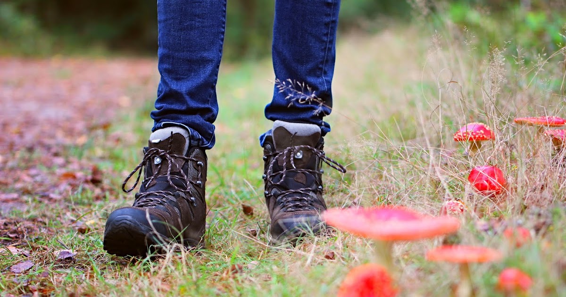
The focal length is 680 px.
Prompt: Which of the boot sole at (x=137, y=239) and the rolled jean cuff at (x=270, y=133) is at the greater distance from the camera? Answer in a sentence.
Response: Ranking the boot sole at (x=137, y=239) and the rolled jean cuff at (x=270, y=133) by depth, the farther comes out as the rolled jean cuff.

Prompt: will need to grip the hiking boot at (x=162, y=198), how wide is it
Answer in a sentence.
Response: The physical width of the hiking boot at (x=162, y=198) comes out to 4.9 in.

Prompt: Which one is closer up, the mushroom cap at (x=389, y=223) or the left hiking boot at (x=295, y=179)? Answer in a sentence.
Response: For the mushroom cap at (x=389, y=223) versus the left hiking boot at (x=295, y=179), closer to the camera is the mushroom cap.

